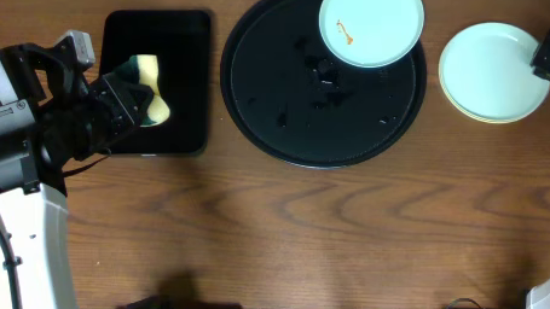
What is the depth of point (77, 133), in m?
0.569
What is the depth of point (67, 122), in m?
0.562
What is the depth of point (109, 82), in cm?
59.6
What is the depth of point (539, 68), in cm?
79.9
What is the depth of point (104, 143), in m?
0.628
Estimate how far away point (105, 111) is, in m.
0.607
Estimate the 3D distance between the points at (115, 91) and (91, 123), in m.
0.043
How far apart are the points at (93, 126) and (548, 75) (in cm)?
62.2
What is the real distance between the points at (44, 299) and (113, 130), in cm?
23.7
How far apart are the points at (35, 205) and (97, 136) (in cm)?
16.4
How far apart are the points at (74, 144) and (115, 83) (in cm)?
7.9
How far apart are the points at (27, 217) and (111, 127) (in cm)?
19.1
